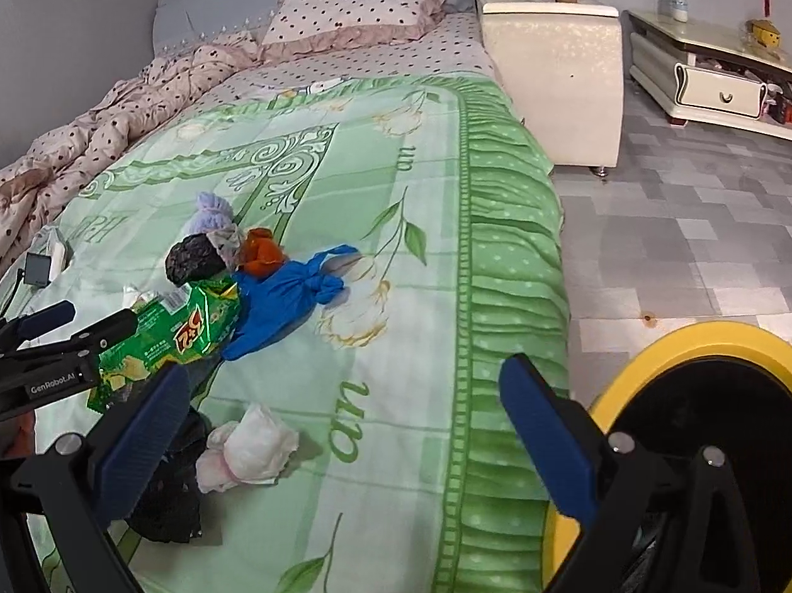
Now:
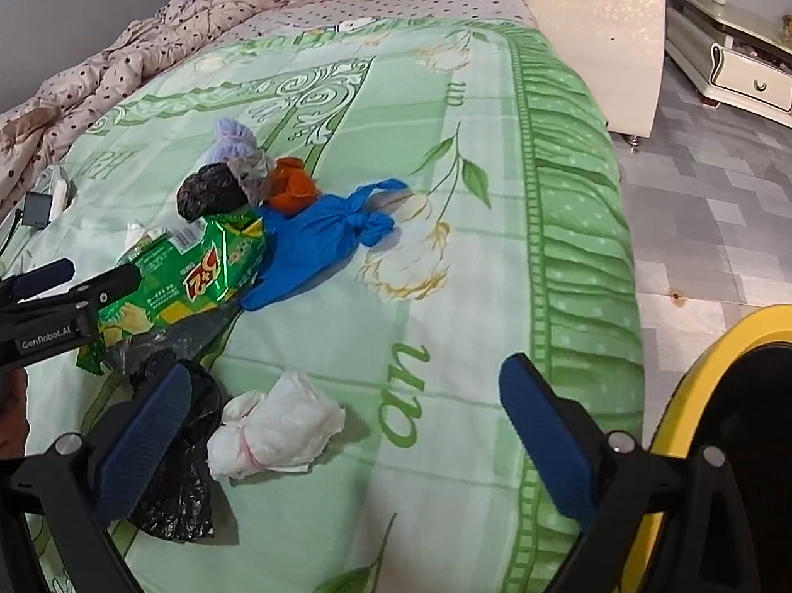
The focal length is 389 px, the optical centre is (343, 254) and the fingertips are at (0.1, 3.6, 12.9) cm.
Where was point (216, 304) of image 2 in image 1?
[201, 355]
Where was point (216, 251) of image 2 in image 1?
[200, 311]
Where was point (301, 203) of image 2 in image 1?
[269, 268]
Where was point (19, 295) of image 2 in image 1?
[23, 336]
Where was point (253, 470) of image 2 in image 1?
[232, 484]
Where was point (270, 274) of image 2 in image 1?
[245, 330]
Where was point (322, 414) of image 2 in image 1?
[280, 436]
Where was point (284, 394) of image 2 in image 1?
[250, 421]
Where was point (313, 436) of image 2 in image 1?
[275, 454]
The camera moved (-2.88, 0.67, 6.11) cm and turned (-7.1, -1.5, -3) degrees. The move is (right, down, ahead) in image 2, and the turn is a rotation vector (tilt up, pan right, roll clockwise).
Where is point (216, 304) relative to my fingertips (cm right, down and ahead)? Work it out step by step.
Match in image 1: (201, 355)
Lens distortion: small
With the camera's turn undone = (201, 355) rotated by (7.1, 1.5, 3) degrees = (212, 297)
Disparity in y = 297 - 304 = -7 px, too small to triangulate
Depth: about 28.5 cm
Right of the camera: about -9.7 cm
Down from the camera: about 3.8 cm
From the fingertips = (right, down, depth) - fingertips = (-9.7, 3.8, 28.5) - (0.1, 3.6, 12.9) = (-9.8, 0.2, 15.6) cm
Between the fingers? no
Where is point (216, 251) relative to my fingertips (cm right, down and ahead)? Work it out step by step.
Match in image 1: (200, 311)
Lens distortion: small
With the camera's turn undone = (200, 311) rotated by (7.1, 1.5, 3) degrees = (211, 255)
Disparity in x = 211 - 216 = -5 px, too small to triangulate
Depth: about 30.7 cm
Right of the camera: about -10.4 cm
Down from the camera: about -0.3 cm
From the fingertips = (right, down, depth) - fingertips = (-10.4, -0.3, 30.7) - (0.1, 3.6, 12.9) = (-10.5, -3.9, 17.8) cm
Between the fingers? no
